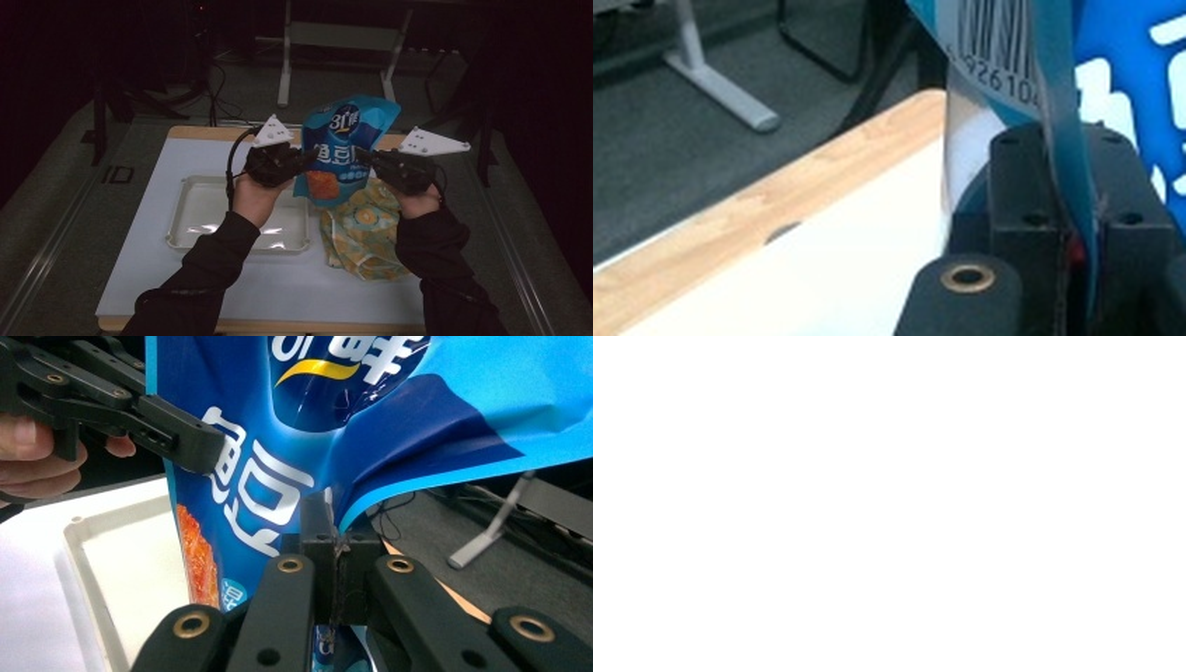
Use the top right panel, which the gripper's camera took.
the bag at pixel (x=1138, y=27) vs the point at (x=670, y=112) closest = the bag at pixel (x=1138, y=27)
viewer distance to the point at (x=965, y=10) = 14 cm
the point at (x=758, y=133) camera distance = 167 cm
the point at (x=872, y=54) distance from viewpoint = 170 cm
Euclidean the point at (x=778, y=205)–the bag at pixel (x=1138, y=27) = 44 cm
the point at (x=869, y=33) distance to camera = 164 cm
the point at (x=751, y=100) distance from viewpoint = 173 cm
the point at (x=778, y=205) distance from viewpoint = 54 cm
